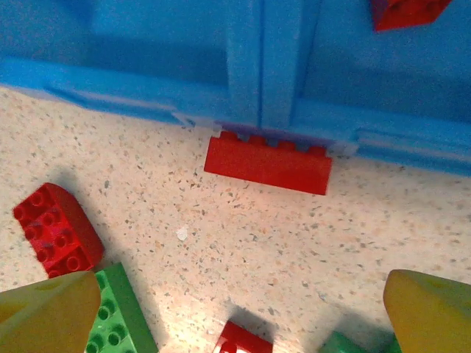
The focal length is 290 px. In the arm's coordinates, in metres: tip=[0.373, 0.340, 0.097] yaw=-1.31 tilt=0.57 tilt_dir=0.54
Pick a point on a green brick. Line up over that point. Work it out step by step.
Green brick: at (120, 331)
Spot straight below the gripper: (263, 247)
Gap right in the picture ≈ -0.084 m
Gap up in the picture ≈ -0.049 m
Picture right, in the arm's axes = (cos(yaw), sin(yaw)) = (cos(-1.31), sin(-1.31)) = (0.258, -0.966)
Picture up, in the arm's axes = (-sin(yaw), cos(yaw)) = (0.966, 0.258)
Move = gap right × picture right + gap up × picture up = -0.084 × (0.258, -0.966) + (-0.049) × (0.966, 0.258) = (-0.069, 0.069) m
New position = tip + move = (0.373, 0.340) + (-0.069, 0.069) = (0.304, 0.409) m
Length of the move = √((-0.069)² + 0.069²) = 0.098 m
Lined up before moving (within 0.02 m)? 0.098 ≥ 0.02, so no
